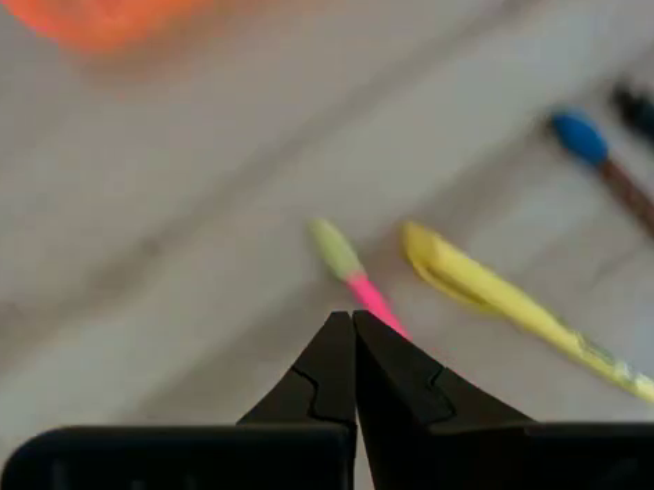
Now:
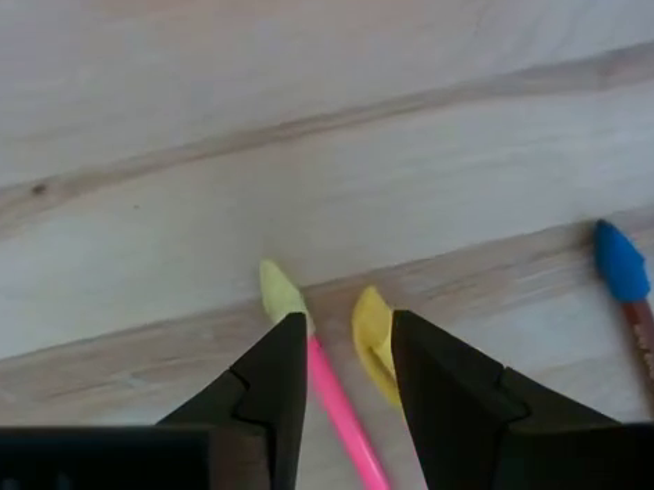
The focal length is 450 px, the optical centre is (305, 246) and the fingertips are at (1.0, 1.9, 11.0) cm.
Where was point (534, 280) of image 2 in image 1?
[526, 172]
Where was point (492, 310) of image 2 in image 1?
[504, 209]
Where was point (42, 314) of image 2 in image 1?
[164, 341]
